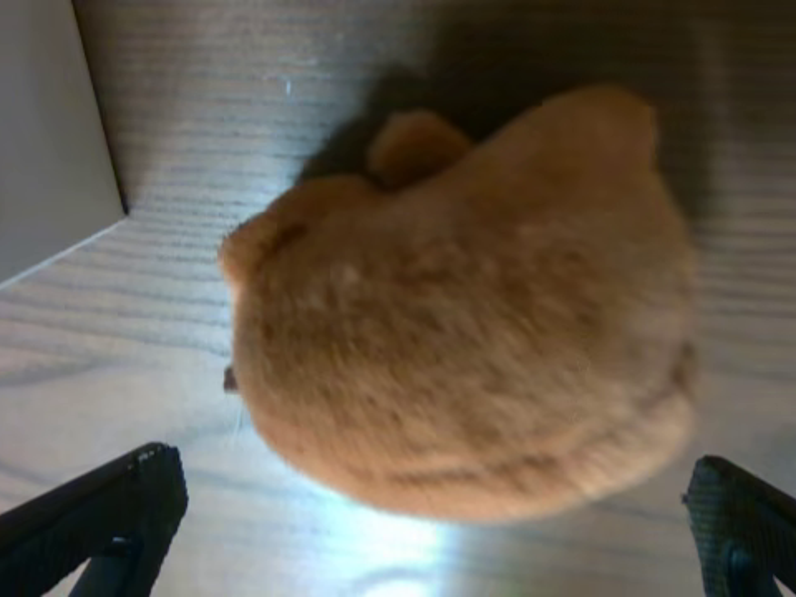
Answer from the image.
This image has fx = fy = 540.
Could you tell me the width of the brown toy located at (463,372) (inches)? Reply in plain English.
In reality, the brown toy located at (463,372) is 3.6 inches wide.

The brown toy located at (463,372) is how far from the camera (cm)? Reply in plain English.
In this image, the depth of the brown toy located at (463,372) is roughly 9.1 centimeters.

